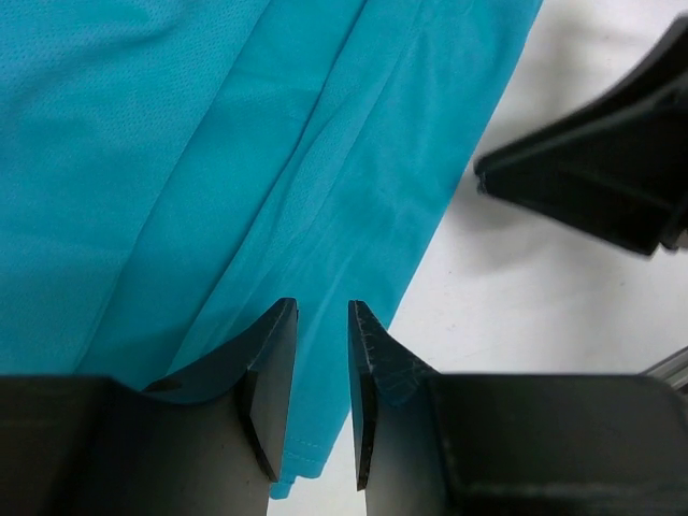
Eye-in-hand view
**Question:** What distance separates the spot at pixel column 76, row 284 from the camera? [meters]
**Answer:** 0.154m.

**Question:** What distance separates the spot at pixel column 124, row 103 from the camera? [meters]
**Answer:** 0.146m.

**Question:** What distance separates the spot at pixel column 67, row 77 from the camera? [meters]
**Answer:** 0.137m.

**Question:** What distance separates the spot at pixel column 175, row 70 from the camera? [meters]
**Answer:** 0.151m.

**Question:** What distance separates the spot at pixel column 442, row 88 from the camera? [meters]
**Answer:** 0.217m.

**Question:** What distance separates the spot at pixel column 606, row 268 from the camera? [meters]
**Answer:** 0.344m.

